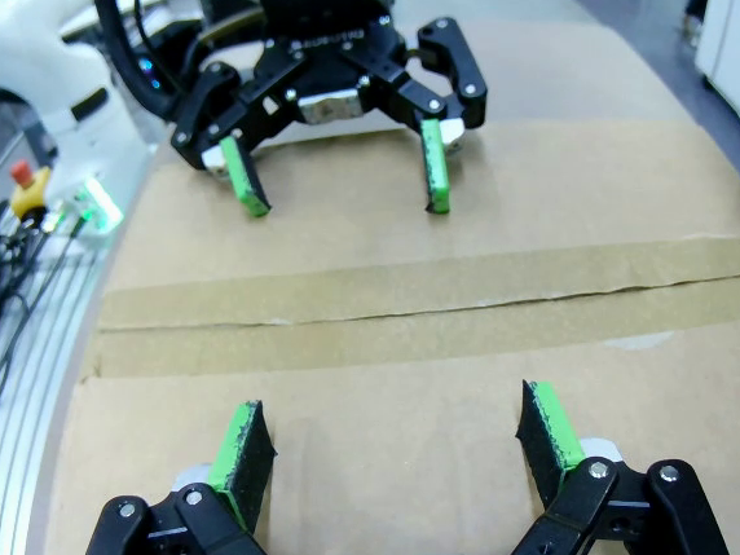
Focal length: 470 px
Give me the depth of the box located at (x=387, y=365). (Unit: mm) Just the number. 168
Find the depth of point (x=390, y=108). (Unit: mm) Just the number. 228
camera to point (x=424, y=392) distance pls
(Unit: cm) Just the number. 15.9
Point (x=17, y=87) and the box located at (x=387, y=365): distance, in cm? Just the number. 51.7
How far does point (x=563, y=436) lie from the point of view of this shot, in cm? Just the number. 10.9
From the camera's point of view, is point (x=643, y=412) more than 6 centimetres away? yes
